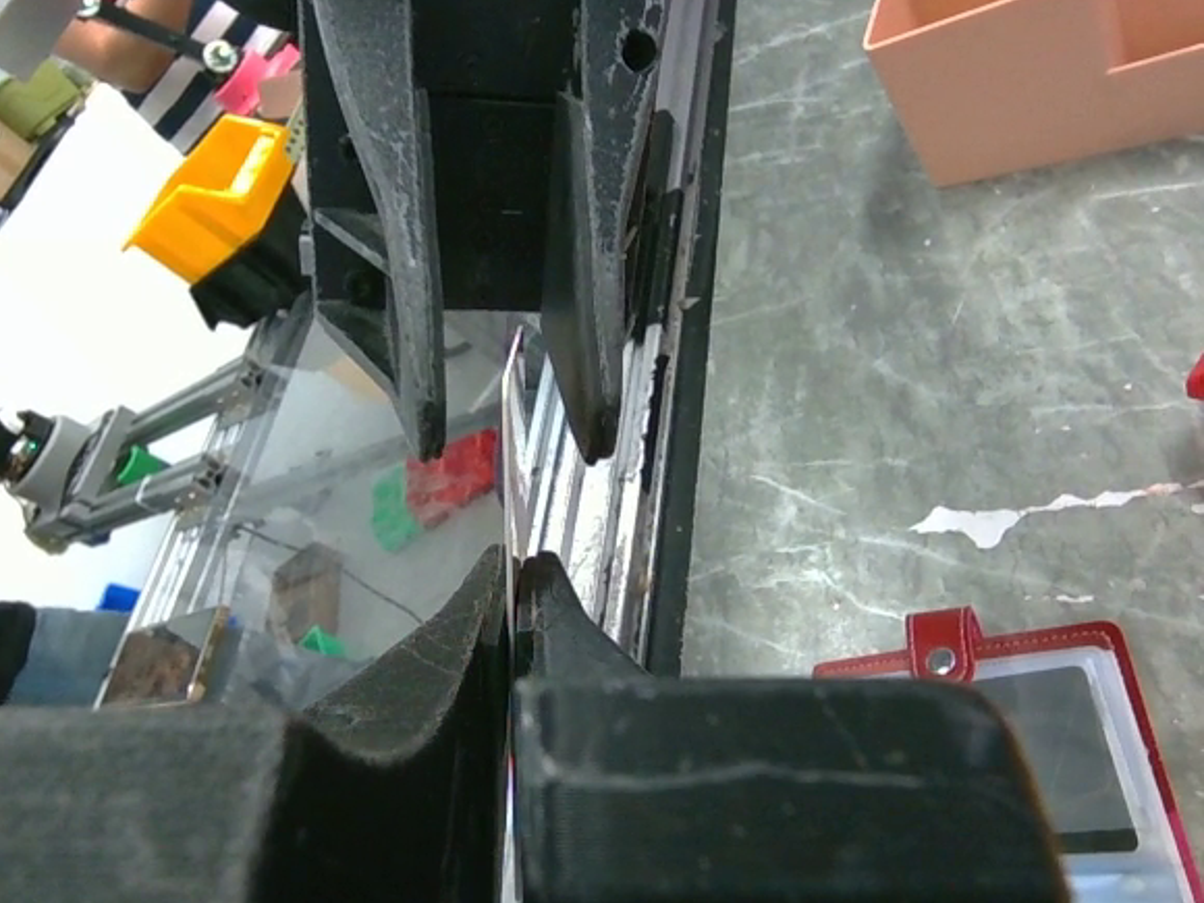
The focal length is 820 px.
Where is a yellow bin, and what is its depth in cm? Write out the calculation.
Location: (223, 192)
Endpoints: (173, 269), (268, 123)
Size in pixels = sqrt((268 - 173)^2 + (269 - 123)^2) = 174 px
True size: about 18.0 cm
Depth = focal length * true size / size in pixels = 820 * 18.0 / 174 = 84.8 cm
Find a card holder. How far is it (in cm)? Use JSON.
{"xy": [1063, 683], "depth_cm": 25.6}
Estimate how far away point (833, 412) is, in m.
0.377
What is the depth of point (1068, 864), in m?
0.235
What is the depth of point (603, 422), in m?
0.144
